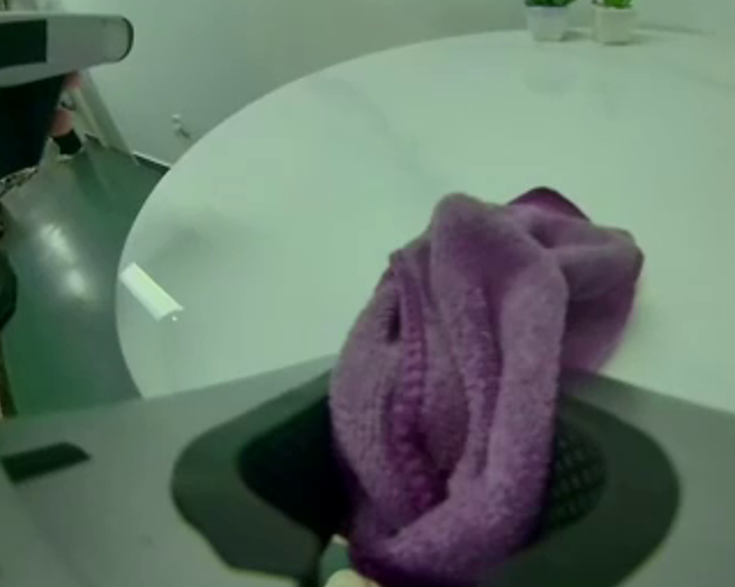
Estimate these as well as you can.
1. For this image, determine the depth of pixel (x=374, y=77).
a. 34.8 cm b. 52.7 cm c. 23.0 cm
a
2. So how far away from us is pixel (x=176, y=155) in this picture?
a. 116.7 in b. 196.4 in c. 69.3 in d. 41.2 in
c
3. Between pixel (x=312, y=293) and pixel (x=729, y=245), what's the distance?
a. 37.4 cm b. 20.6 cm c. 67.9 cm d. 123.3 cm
b
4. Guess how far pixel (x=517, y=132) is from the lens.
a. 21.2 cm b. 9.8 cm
a
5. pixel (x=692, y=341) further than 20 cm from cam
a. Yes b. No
b
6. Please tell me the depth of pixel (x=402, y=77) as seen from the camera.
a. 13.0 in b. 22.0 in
a
